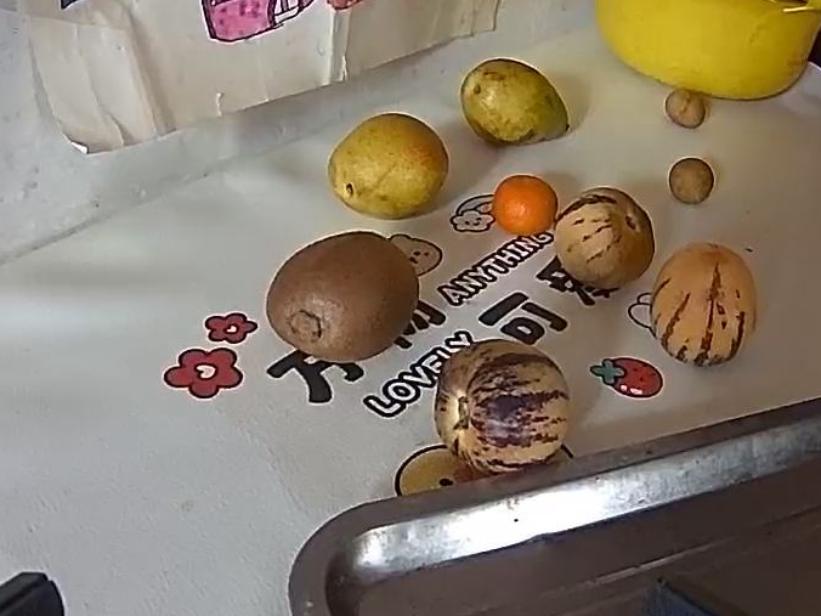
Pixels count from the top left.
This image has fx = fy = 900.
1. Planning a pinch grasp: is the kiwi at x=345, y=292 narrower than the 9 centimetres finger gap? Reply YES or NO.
YES
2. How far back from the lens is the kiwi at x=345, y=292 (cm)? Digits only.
35.1
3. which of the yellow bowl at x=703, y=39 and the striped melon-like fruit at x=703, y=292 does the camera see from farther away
yellow bowl
